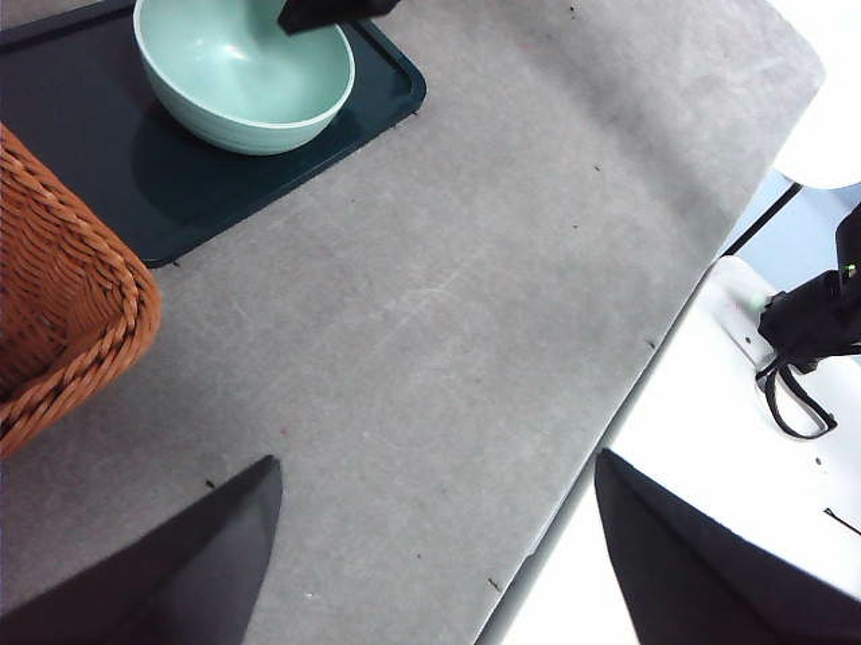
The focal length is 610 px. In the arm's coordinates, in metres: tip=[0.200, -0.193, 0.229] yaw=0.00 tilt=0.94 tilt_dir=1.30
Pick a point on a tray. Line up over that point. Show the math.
Tray: at (202, 188)
Spot straight below the gripper: (296, 594)
Offset right in the image ≈ -0.081 m
Offset up in the image ≈ 0.213 m
Image right, in the arm's axes = (cos(yaw), sin(yaw)) = (cos(0.00), sin(0.00)) = (1.000, 0.000)
Image up, in the arm's axes = (-sin(yaw), cos(yaw)) = (0.000, 1.000)
Move = offset right * image right + offset up * image up = -0.081 * (1.000, 0.000) + 0.213 * (0.000, 1.000) = (-0.081, 0.213) m
Goal = tip + move = (0.200, -0.193) + (-0.081, 0.213) = (0.119, 0.020) m
Distance to move = sqrt((-0.081)^2 + 0.213^2) = 0.228 m
Lined up before the move (within 0.02 m)? 0.228 >= 0.02, so no
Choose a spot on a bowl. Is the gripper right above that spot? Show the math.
Bowl: at (244, 74)
Spot straight below the gripper: (296, 594)
Offset right in the image ≈ -0.073 m
Offset up in the image ≈ 0.308 m
Image right, in the arm's axes = (cos(yaw), sin(yaw)) = (cos(0.00), sin(0.00)) = (1.000, 0.000)
Image up, in the arm's axes = (-sin(yaw), cos(yaw)) = (0.000, 1.000)
Move = offset right * image right + offset up * image up = -0.073 * (1.000, 0.000) + 0.308 * (0.000, 1.000) = (-0.073, 0.308) m
Goal = tip + move = (0.200, -0.193) + (-0.073, 0.308) = (0.127, 0.115) m
Distance to move = sqrt((-0.073)^2 + 0.308^2) = 0.317 m
Lined up (within 0.02 m)? 0.317 >= 0.02, so no
